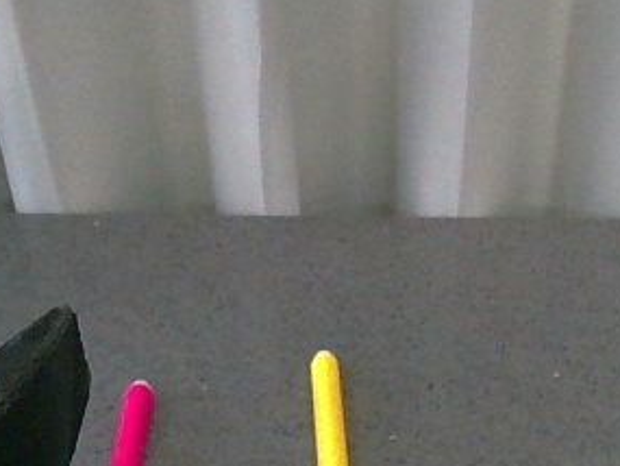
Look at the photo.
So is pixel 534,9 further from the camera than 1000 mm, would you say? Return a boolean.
false

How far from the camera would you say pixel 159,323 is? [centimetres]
55.6 cm

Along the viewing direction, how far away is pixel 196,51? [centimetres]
60.8 cm

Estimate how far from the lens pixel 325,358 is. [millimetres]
506 mm

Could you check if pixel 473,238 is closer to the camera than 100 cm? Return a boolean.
true

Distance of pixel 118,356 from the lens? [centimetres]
53.3 cm

